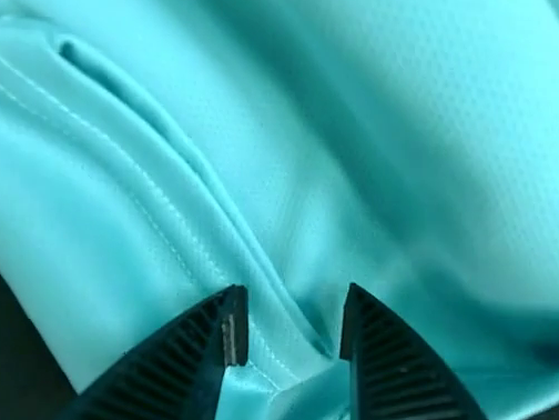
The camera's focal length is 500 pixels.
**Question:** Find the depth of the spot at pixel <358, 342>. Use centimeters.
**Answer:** It's roughly 10.5 cm from the lens.

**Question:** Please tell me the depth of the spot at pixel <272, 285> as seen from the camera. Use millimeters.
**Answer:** Somewhere near 136 mm.

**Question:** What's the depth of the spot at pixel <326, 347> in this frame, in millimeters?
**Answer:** About 143 mm from the camera.

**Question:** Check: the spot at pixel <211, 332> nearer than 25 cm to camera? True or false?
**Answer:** True

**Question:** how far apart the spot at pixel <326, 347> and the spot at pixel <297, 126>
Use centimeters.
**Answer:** It's about 6.3 cm.

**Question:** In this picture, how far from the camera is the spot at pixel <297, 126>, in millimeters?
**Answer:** Looks like 128 mm.

